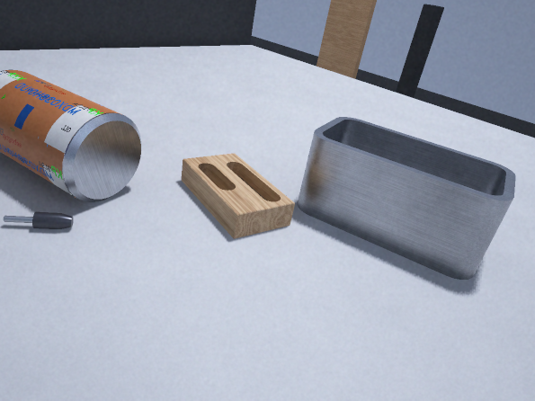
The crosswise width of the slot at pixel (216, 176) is 1.4 cm.
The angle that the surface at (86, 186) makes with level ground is 90 degrees.
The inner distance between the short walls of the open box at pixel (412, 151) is 12.8 cm.
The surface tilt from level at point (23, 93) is 26 degrees.
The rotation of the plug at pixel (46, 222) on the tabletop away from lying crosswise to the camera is 10 degrees.
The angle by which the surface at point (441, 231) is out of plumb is 0 degrees.
